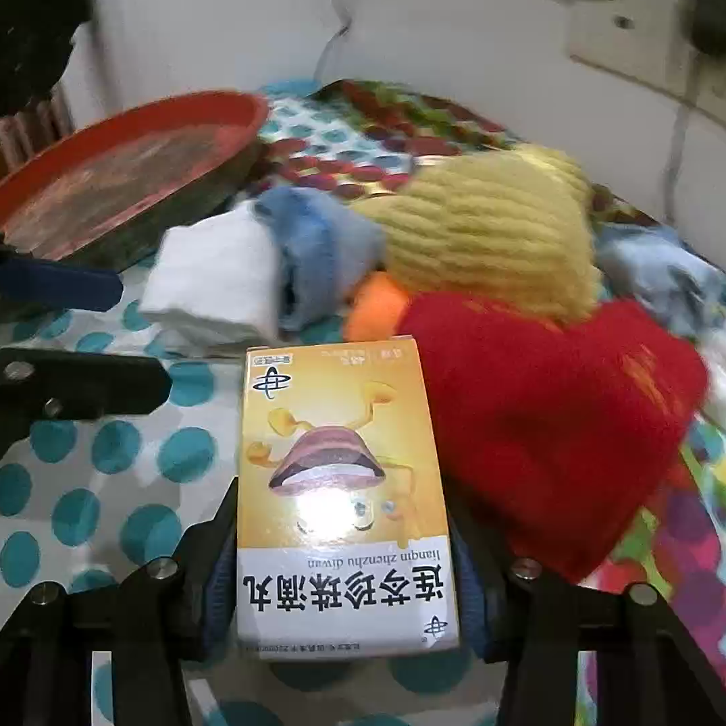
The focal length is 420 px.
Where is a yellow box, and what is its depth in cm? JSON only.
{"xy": [344, 556], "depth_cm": 8.7}
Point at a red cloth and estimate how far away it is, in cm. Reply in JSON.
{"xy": [562, 428], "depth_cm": 9.0}
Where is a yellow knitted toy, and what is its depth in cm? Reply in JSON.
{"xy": [487, 223], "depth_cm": 12.8}
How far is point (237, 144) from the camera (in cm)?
22.3
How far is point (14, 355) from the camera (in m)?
0.08
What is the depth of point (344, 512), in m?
0.09
